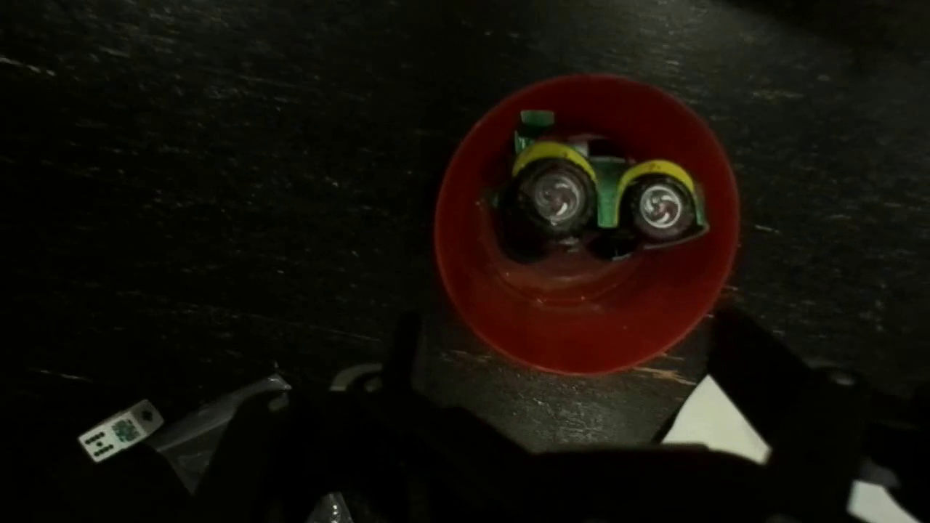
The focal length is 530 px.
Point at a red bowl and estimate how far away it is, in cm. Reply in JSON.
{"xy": [573, 326], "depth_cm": 24.9}
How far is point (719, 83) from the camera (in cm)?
24.2
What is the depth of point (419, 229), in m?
0.260
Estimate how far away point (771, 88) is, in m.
0.242
